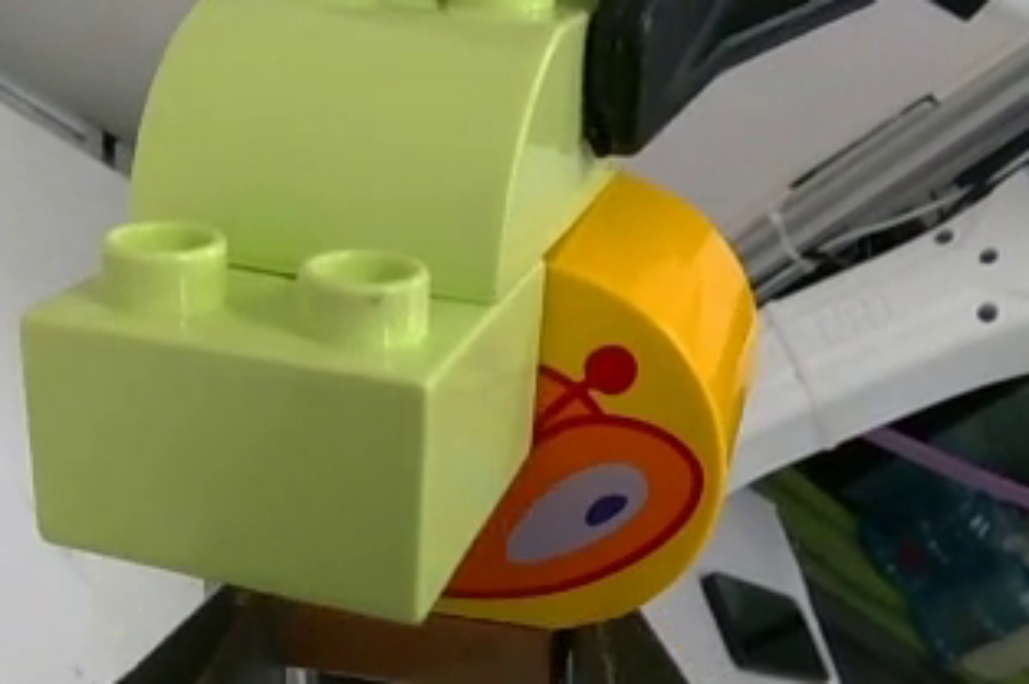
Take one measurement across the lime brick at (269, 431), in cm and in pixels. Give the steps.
Physical size: about 2.3 cm
Opposite edges: (250, 587), (289, 277)
Size in pixels = sqrt((289 - 250)^2 + (587 - 277)^2) = 312 px
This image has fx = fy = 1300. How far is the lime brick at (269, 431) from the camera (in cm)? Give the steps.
Distance = focal length * physical size / size in pixels = 1300 * 2.3 / 312 = 9.6 cm
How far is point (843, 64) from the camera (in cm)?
74.6
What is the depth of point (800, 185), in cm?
81.3
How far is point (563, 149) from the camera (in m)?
0.11
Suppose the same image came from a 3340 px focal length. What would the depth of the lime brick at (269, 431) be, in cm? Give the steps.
Distance = focal length * physical size / size in pixels = 3340 * 2.3 / 312 = 24.6 cm
